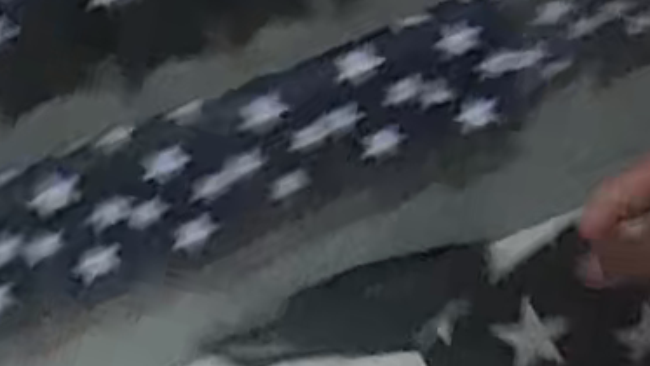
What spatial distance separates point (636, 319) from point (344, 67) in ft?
2.063

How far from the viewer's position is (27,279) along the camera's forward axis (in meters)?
1.152

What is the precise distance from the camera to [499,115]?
1.247 metres

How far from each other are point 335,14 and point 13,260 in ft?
1.261

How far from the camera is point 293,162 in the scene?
3.867 feet

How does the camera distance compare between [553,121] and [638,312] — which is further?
[553,121]

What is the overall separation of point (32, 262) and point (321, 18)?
36.0 centimetres

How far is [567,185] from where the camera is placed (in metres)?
1.671

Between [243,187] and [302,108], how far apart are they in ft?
0.337

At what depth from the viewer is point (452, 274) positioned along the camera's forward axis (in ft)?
5.568

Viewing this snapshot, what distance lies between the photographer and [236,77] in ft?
3.926

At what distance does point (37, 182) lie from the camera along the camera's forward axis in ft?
3.604

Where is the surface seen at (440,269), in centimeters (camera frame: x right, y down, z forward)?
(16.3, 12.2, 169.1)

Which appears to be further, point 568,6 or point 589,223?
point 568,6

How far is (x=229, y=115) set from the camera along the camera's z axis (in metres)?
1.130

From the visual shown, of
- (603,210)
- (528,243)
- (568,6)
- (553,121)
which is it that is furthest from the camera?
(528,243)

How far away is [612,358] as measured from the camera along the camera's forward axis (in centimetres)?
55.9

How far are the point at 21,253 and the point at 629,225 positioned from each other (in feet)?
2.450

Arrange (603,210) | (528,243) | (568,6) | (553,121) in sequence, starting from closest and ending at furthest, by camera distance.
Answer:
(603,210), (568,6), (553,121), (528,243)

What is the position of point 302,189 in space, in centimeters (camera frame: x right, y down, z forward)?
(-2.2, 0.6, 120.9)

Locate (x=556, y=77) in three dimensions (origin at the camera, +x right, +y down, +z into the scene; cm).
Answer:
(24.6, -11.2, 126.4)

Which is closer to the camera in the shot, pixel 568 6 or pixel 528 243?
pixel 568 6

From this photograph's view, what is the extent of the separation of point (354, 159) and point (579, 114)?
511 millimetres
